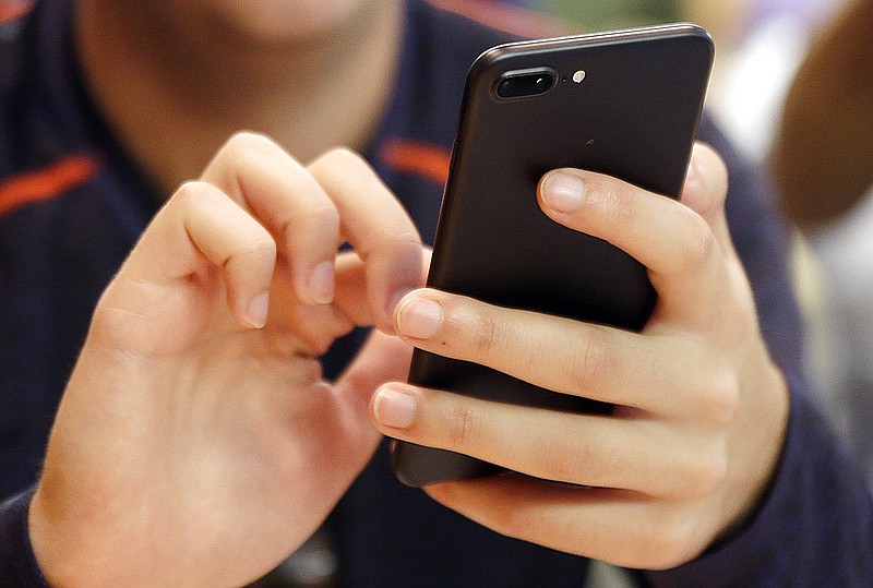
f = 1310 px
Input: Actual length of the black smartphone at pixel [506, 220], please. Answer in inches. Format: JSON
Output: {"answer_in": 6.3}
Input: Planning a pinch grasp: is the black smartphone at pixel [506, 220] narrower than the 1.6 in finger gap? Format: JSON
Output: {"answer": false}
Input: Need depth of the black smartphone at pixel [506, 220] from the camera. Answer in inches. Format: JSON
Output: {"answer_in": 16.7}
